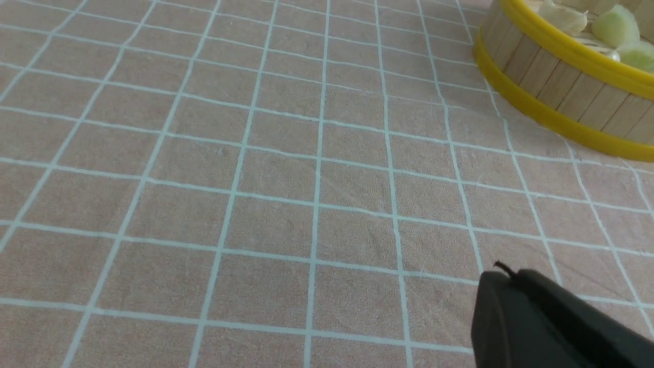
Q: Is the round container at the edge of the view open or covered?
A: Open, at least in the visible part.
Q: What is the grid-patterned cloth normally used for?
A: Covering and protecting a table.
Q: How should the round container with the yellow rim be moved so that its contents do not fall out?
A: Hold it by its sides and keep it level while lifting.
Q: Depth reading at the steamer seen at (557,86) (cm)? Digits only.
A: 35.7
